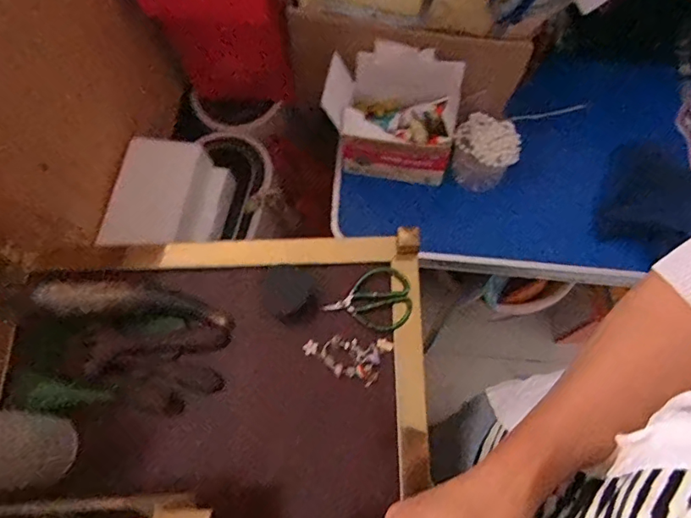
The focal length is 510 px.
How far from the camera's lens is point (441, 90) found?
73.5cm

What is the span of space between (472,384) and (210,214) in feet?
2.778

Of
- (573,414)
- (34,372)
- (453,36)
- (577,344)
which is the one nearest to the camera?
(573,414)

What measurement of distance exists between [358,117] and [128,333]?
0.421 meters

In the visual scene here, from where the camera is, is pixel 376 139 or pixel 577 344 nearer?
pixel 376 139

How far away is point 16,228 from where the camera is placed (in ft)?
1.961

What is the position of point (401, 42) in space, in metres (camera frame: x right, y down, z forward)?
(0.080, -0.304, 0.713)

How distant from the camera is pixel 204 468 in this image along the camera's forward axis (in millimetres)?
531

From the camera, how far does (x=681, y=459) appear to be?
0.615ft

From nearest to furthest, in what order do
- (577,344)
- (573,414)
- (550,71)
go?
(573,414)
(550,71)
(577,344)

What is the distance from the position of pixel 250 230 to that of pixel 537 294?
1.834ft

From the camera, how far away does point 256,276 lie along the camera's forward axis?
0.560 m

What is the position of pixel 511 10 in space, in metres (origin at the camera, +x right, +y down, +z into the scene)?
(0.206, -0.309, 0.623)

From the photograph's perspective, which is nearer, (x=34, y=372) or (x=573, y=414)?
(x=573, y=414)

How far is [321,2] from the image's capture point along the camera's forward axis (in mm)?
675

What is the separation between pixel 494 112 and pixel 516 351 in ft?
2.341

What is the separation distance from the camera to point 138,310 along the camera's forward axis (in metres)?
0.528

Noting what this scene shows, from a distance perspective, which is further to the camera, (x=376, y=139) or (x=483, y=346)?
(x=483, y=346)

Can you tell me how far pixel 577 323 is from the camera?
1186 mm

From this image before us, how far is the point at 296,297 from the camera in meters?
0.559

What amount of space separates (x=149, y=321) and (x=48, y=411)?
0.119 m

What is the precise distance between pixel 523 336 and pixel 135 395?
1001 millimetres

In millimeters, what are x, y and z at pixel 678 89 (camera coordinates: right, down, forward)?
(598, -305, 880)
